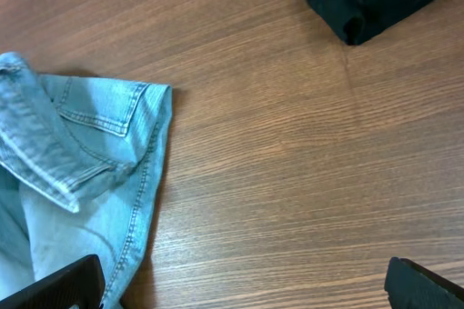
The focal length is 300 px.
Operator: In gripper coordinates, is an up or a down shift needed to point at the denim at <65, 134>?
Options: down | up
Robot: down
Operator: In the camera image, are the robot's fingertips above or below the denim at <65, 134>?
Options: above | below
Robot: below
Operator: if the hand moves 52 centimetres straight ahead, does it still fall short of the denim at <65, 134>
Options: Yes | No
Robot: No
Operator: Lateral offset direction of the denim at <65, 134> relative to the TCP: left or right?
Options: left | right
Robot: left
